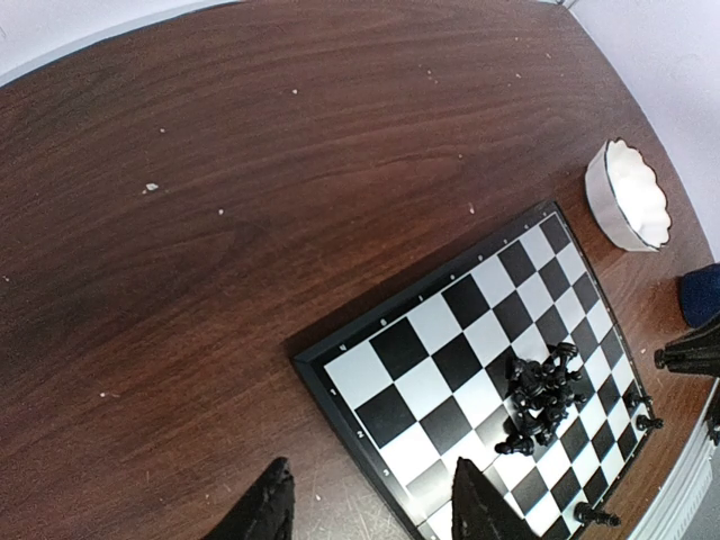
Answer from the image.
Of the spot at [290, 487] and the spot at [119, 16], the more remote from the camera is the spot at [119, 16].
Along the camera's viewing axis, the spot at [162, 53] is 25 cm out.
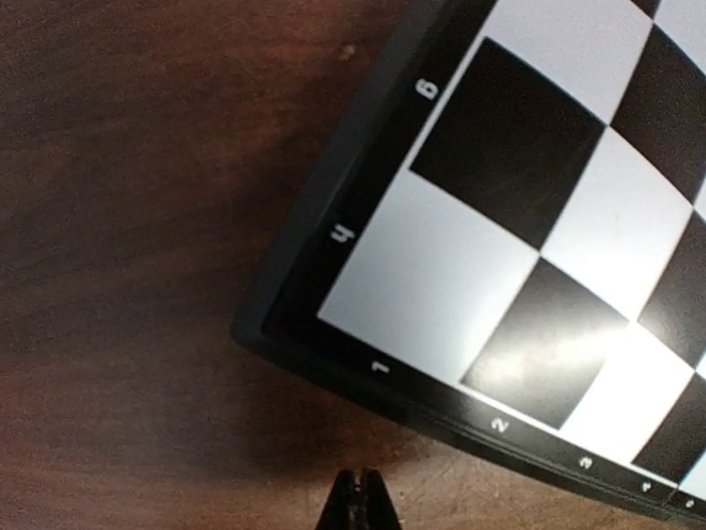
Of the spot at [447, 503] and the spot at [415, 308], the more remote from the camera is the spot at [447, 503].
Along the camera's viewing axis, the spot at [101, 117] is 9 cm out.
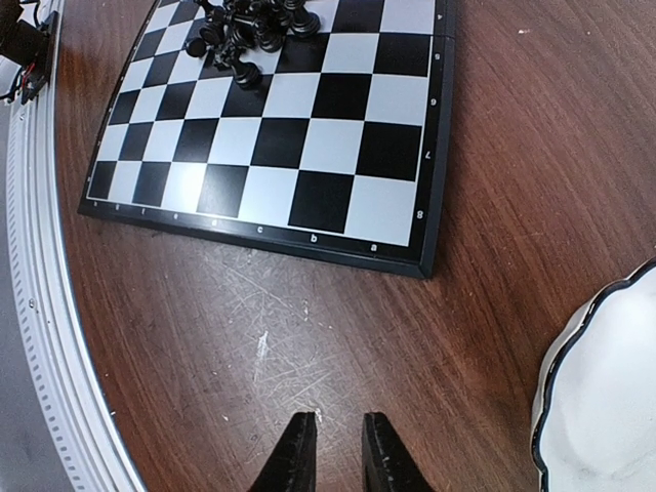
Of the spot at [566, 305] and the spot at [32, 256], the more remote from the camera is the spot at [32, 256].
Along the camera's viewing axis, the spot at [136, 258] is 23 cm out.
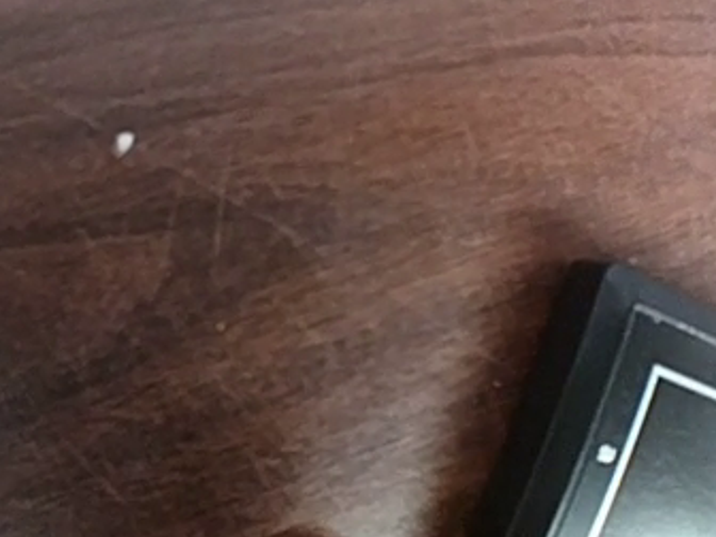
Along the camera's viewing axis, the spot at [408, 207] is 12 cm out.
